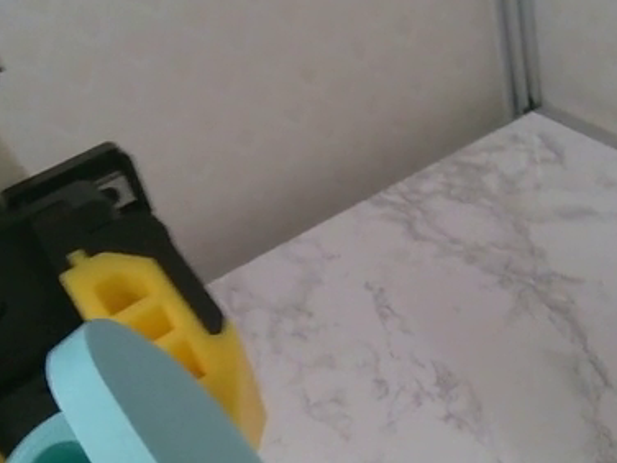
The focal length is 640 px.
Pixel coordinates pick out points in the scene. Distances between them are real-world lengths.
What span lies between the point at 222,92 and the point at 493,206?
33.2cm

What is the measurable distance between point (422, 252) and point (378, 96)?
0.792 ft

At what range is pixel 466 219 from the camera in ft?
2.358

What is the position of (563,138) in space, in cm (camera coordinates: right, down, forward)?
(31.2, -11.3, 78.4)

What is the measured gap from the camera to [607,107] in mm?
777

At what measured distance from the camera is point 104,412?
3.54 inches

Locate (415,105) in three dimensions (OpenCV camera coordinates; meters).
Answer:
(0.143, -0.165, 0.865)

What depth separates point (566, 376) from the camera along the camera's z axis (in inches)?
20.09

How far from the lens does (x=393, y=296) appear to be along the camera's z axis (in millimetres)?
655

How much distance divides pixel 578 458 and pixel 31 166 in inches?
23.56

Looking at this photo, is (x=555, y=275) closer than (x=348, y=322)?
Yes

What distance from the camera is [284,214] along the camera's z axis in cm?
85.7

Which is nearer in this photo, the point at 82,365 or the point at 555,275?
the point at 82,365

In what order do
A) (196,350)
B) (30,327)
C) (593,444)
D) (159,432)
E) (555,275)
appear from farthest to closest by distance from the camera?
(555,275), (593,444), (30,327), (196,350), (159,432)

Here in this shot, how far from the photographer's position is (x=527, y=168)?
2.493ft

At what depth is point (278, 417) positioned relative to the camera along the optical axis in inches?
22.65

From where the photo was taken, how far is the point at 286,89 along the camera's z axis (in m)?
0.780

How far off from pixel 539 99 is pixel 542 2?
0.138 m

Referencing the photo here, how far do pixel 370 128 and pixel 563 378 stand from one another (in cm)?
44.5

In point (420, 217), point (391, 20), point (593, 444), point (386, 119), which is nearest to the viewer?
point (593, 444)

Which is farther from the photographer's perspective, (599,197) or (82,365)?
(599,197)

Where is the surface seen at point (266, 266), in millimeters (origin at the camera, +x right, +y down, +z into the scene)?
(-49, 43, 769)

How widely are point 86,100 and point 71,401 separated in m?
0.648
